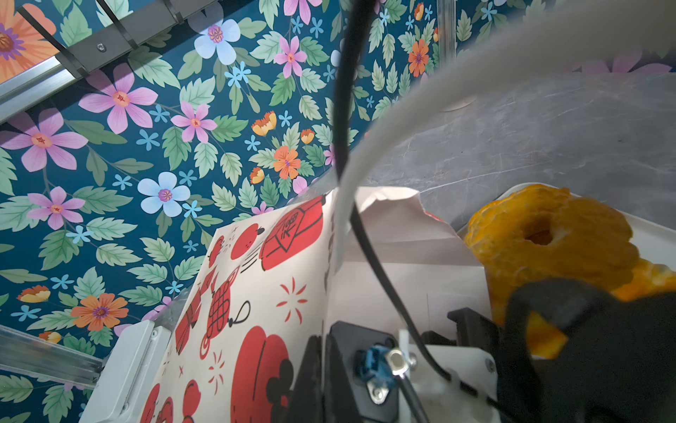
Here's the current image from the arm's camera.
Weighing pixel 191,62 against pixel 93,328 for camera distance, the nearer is pixel 191,62.
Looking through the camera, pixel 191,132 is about 0.46 meters away.
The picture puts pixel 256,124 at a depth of 0.52 meters.
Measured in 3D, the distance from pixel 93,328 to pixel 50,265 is 0.16 meters.
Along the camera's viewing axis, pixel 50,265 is 0.42 meters out.
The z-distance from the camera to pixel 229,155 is 0.51 meters.
